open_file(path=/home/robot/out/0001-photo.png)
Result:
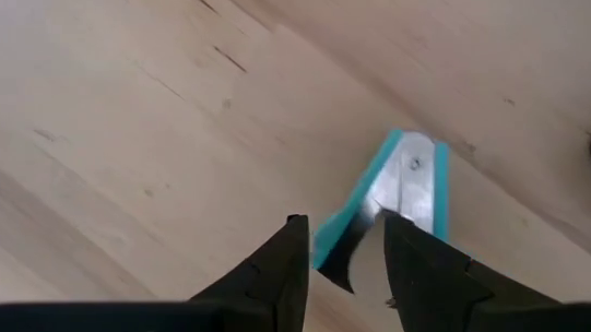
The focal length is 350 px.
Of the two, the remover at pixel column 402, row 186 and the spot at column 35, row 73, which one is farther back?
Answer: The spot at column 35, row 73
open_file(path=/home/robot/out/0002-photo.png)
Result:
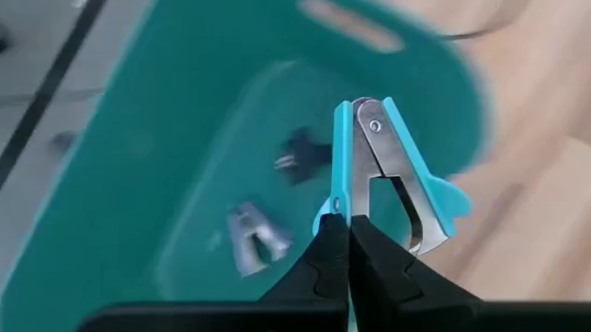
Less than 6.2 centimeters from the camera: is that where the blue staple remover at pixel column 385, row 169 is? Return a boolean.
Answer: False
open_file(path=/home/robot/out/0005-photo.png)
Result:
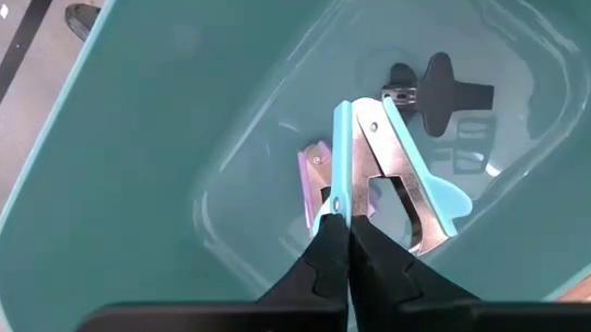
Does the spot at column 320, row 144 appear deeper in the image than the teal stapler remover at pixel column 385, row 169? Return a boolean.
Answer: True
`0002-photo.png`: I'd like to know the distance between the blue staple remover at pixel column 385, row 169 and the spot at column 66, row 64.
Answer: About 155.7 centimeters
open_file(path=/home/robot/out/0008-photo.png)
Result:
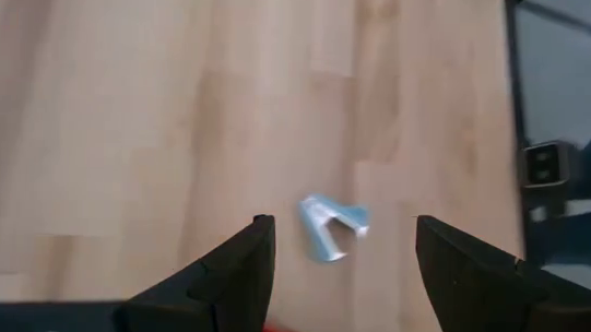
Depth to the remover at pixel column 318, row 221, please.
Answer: About 27.9 centimeters
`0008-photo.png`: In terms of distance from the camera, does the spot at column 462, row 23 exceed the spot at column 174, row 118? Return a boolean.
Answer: True
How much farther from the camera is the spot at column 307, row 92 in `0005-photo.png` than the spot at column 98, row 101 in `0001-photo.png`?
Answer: 7.6 centimeters
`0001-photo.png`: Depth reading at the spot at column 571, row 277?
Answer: About 11.6 centimeters
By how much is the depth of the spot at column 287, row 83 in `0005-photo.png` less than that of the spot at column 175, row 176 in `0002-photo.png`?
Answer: 6.8 centimeters
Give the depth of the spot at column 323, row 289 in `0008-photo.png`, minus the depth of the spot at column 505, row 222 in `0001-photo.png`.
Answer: 16.9 centimeters
